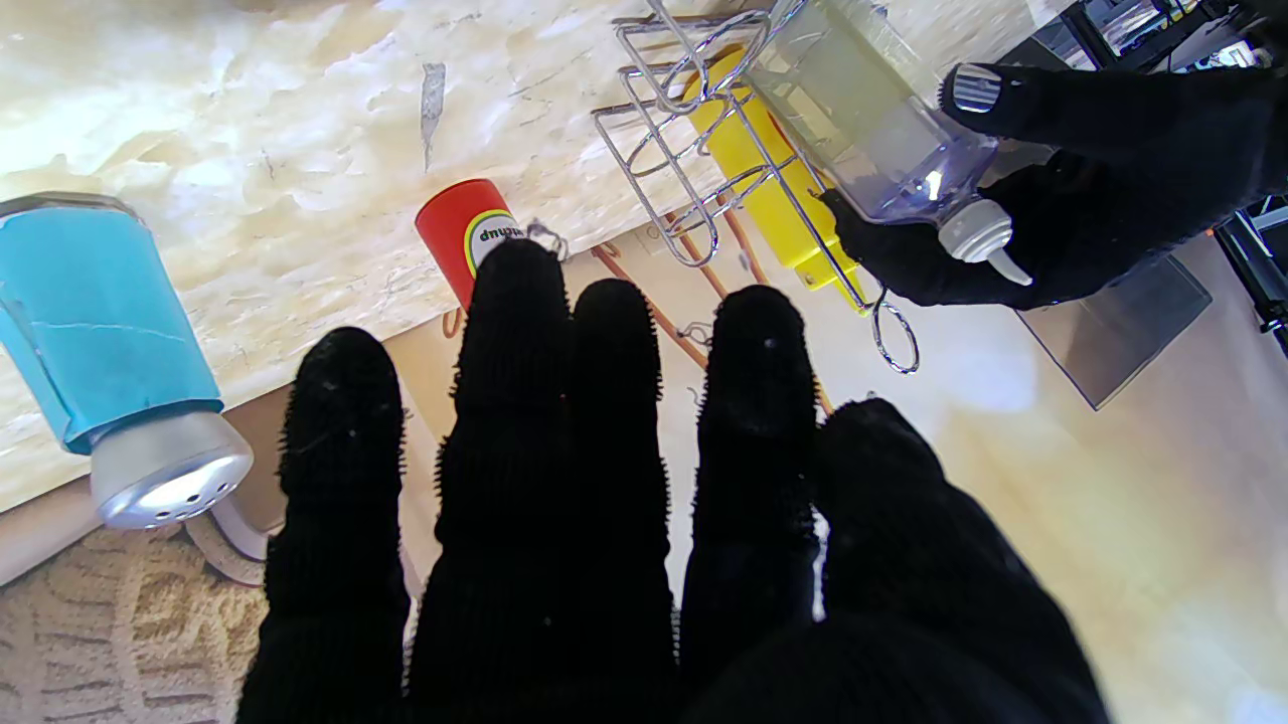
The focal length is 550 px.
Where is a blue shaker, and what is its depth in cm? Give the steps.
Location: (112, 341)
Edges: (33, 195), (183, 522)
Span in the image = √((183 - 33)² + (522 - 195)²) = 360 px
Actual span ≈ 9.9 cm
Distance from the camera = focal length · actual span / span in the image = 550 · 9.9 / 360 = 15.1 cm
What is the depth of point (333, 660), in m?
0.087
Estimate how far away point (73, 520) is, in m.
0.339
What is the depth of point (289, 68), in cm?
15.5
